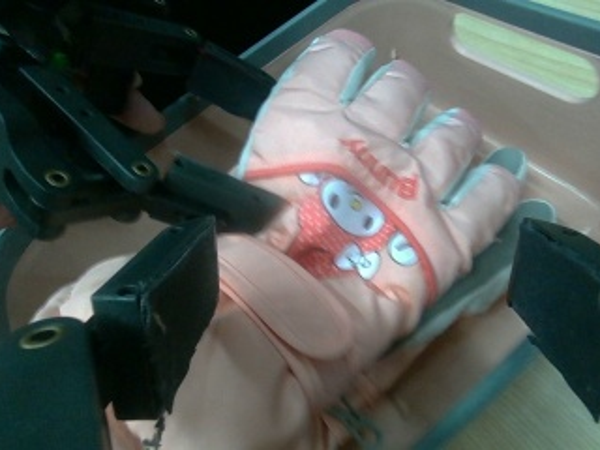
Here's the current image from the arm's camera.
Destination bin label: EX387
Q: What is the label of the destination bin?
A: EX387
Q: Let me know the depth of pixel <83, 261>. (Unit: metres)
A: ~0.228m
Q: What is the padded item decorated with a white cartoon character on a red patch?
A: A winter glove
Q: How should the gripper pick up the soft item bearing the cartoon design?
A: Grasp a thick fold of the fabric gently but firmly, and lift it slowly so that it clears the sides of the container.
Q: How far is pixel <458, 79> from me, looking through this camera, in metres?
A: ~0.233m
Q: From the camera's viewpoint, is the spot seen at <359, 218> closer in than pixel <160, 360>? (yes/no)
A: No
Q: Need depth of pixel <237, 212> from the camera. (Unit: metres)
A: ~0.126m
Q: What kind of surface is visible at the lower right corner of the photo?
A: A light wood-look surface
